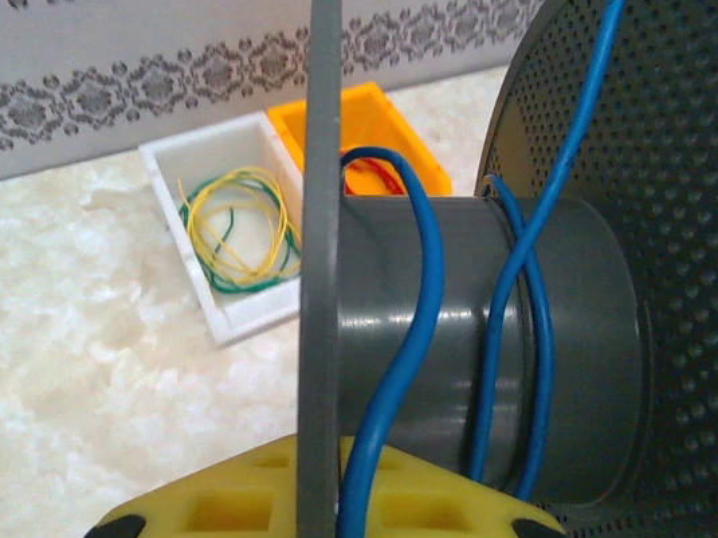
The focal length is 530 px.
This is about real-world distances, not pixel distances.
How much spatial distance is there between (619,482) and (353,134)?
488 mm

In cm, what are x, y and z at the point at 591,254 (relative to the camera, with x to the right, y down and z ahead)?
(5.2, -0.3, 12.1)

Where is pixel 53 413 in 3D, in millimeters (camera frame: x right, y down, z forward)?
(-244, 116, 403)

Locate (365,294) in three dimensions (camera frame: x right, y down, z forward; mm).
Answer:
(1, 5, 108)

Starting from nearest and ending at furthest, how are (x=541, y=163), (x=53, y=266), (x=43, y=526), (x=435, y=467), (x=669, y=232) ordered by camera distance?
1. (x=435, y=467)
2. (x=669, y=232)
3. (x=541, y=163)
4. (x=43, y=526)
5. (x=53, y=266)

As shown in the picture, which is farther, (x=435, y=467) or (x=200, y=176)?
(x=200, y=176)

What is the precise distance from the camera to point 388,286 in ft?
0.36

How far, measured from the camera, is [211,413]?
42.4 centimetres

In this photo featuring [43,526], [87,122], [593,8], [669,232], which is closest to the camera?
[669,232]

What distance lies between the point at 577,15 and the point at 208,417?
384mm

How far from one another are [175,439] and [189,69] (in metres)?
0.34

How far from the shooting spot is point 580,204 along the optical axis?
13.2 cm

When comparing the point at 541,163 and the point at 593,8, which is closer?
the point at 593,8

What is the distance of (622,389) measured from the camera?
0.369 ft

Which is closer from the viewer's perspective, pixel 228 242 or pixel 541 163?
pixel 541 163

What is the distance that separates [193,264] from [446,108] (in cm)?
38.8

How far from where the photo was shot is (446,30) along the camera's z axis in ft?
2.01

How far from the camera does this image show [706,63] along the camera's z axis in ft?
0.33

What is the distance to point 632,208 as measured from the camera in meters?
0.12

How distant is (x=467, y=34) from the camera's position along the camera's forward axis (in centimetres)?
63.3

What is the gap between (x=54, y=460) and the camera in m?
0.39

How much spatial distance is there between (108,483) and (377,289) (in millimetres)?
373

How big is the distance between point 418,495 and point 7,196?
0.56m
